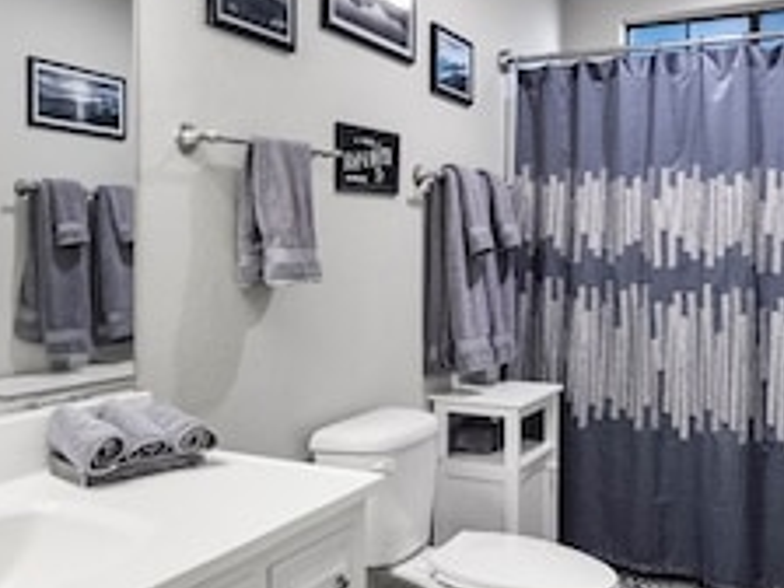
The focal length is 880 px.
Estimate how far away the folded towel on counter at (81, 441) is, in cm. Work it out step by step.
Opposite edges: (45, 440), (127, 440)
Physical size ≈ 13.9 cm
Size in pixels = 127 - 45 = 82 px
Depth = focal length · physical size / size in pixels = 880 · 13.9 / 82 = 149.2 cm
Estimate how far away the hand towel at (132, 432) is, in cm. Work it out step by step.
Opposite edges: (122, 393), (143, 460)
Physical size ≈ 12.4 cm
Size in pixels = √((143 - 122)² + (460 - 393)²) = 70 px
Depth = focal length · physical size / size in pixels = 880 · 12.4 / 70 = 155.9 cm
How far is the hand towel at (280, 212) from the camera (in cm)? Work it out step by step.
Opposite edges: (274, 139), (281, 286)
Physical size ≈ 33.8 cm
Size in pixels = √((281 - 274)² + (286 - 139)²) = 147 px
Depth = focal length · physical size / size in pixels = 880 · 33.8 / 147 = 202.3 cm
